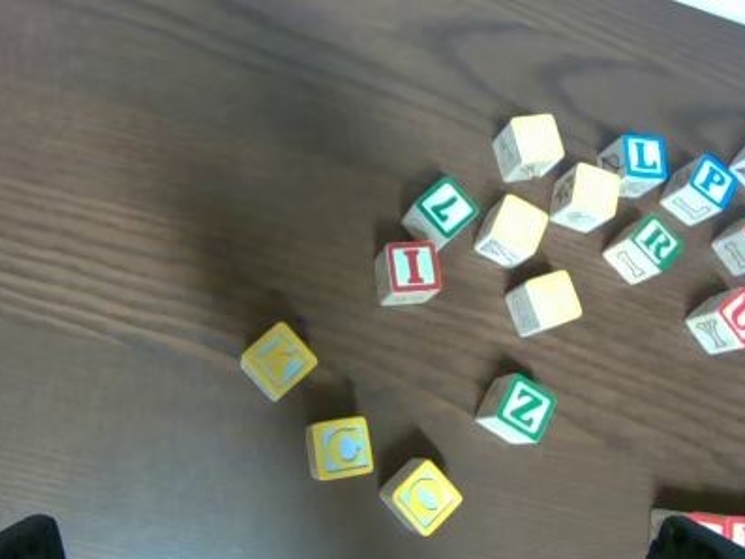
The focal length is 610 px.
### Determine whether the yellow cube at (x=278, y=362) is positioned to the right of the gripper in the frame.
No.

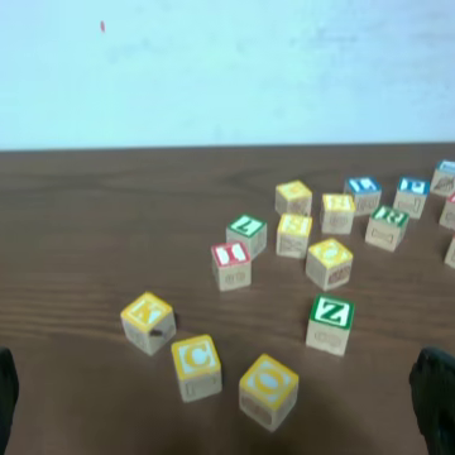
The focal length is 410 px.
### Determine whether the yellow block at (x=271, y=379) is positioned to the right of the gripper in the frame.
Yes.

